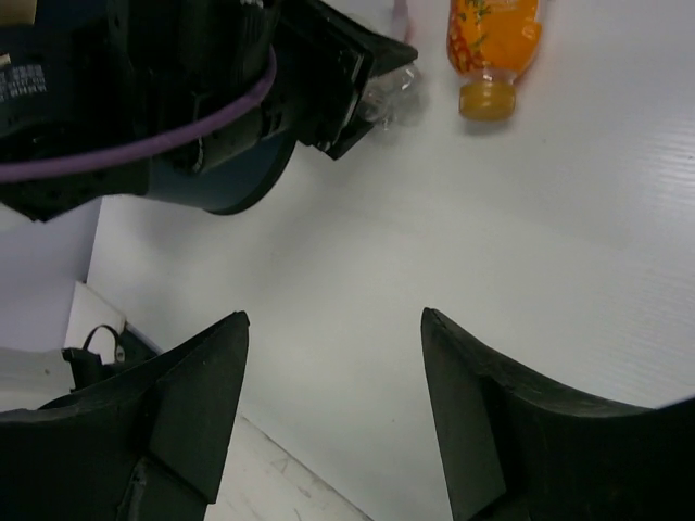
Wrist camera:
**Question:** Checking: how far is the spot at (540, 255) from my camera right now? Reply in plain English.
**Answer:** 310 millimeters.

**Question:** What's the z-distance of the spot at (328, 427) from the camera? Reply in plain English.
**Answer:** Around 417 millimeters.

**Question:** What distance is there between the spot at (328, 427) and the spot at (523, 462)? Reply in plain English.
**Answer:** Just about 379 millimeters.

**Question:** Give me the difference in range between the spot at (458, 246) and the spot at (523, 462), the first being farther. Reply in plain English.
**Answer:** The spot at (458, 246) is 283 millimeters farther back.

